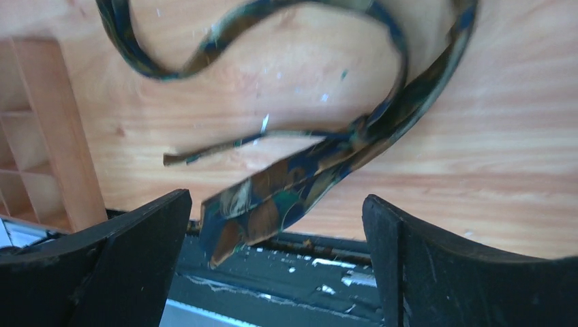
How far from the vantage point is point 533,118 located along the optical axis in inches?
7.83

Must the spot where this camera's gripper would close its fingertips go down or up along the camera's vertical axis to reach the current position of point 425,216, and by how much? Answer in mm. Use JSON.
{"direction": "down", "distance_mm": 29}

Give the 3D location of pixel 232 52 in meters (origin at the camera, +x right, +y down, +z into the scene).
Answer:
(-0.050, -0.104, 0.276)

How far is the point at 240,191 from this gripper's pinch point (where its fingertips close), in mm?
162

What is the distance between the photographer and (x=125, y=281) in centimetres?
9.1

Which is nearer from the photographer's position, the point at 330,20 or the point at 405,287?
the point at 405,287

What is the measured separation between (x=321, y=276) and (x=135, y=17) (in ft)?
1.121

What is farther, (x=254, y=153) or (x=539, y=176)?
(x=254, y=153)

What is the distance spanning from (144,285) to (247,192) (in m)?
0.196

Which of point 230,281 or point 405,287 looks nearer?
point 405,287

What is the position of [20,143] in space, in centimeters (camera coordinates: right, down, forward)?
(-37.8, -2.6, 41.2)

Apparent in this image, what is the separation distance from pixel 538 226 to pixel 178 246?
0.253 metres

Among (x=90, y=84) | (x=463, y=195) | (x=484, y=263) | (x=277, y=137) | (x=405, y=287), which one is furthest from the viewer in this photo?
(x=90, y=84)

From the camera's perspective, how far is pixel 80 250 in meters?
0.074

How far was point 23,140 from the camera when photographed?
0.414 meters

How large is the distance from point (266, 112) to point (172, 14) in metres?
0.137

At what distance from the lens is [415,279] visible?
0.087m

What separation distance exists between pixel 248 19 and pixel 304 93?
8.3 centimetres

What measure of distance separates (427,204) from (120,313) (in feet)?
0.760

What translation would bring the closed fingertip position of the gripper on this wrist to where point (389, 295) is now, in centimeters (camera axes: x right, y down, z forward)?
(4.5, 3.2, -4.1)

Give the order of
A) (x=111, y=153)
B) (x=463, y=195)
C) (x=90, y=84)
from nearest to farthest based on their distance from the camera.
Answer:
(x=463, y=195)
(x=90, y=84)
(x=111, y=153)

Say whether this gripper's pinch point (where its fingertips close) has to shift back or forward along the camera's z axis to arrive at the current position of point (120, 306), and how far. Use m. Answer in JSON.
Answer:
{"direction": "back", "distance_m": 0.061}

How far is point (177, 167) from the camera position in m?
0.352

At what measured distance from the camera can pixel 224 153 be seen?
0.317m

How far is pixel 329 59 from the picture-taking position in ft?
0.795

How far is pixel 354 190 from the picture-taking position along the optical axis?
269 millimetres

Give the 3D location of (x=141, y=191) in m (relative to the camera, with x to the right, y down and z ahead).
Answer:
(-0.196, 0.040, 0.394)
